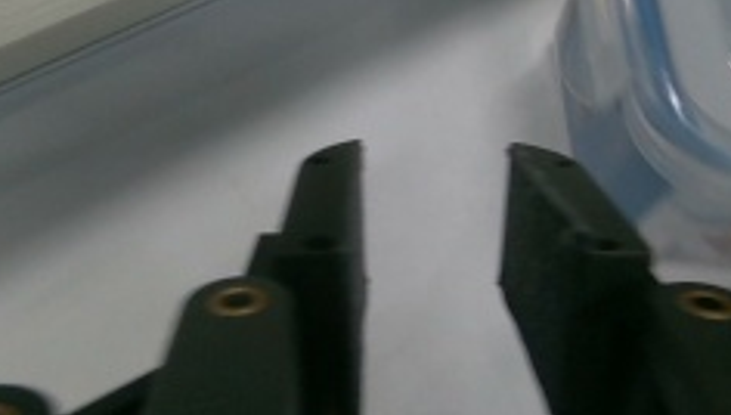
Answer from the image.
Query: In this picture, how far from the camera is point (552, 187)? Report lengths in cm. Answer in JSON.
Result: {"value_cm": 9.5}
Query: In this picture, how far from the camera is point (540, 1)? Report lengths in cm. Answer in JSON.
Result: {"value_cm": 20.7}
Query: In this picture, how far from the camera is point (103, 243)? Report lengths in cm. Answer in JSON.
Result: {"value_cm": 14.7}
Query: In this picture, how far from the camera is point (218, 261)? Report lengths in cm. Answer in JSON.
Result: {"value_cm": 14.8}
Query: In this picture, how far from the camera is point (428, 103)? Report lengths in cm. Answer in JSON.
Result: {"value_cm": 18.0}
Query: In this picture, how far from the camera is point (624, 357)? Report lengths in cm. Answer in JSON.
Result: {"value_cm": 8.3}
